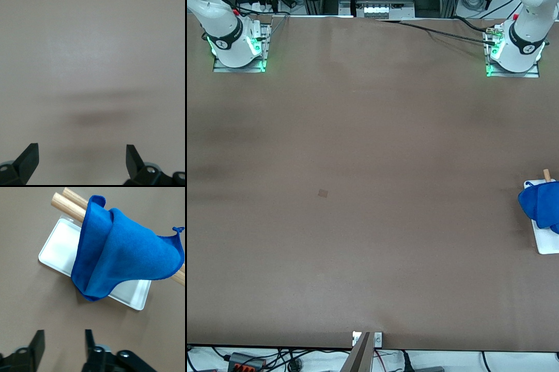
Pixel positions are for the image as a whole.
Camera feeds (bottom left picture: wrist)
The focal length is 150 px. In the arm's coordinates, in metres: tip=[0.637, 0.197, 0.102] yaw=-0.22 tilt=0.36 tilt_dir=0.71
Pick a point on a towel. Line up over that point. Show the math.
Towel: pixel (123, 259)
Going straight down, the gripper lands at: (55, 327)
Error right in the picture ≈ 0.072 m
Error up in the picture ≈ 0.090 m
Picture right, in the arm's axes = (cos(yaw), sin(yaw)) = (cos(-0.22), sin(-0.22)) = (0.976, -0.218)
Picture up, in the arm's axes = (-sin(yaw), cos(yaw)) = (0.218, 0.976)
Move = error right × picture right + error up × picture up = 0.072 × (0.976, -0.218) + 0.090 × (0.218, 0.976) = (0.090, 0.072) m
Goal = tip + move = (0.637, 0.197) + (0.090, 0.072) = (0.727, 0.269) m
Length of the move = √(0.090² + 0.072²) = 0.115 m
Lined up before moving (within 0.02 m)? 0.115 ≥ 0.02, so no
